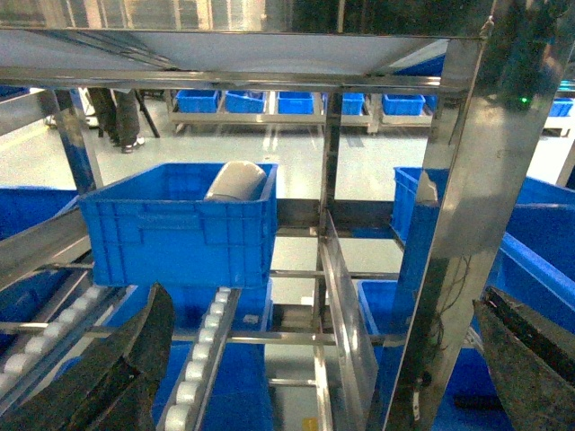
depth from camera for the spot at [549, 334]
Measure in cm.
around 8 cm
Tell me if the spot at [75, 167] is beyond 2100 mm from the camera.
no
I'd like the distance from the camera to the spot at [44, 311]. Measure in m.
around 1.22 m
